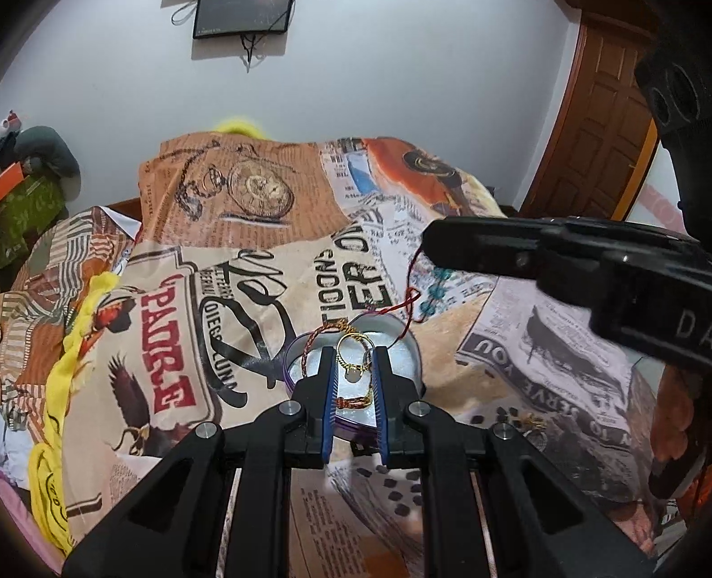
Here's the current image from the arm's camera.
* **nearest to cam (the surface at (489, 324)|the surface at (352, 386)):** the surface at (352, 386)
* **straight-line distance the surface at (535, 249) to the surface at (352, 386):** 15.2 cm
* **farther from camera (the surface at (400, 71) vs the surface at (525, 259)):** the surface at (400, 71)
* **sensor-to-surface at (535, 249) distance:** 6.3 cm
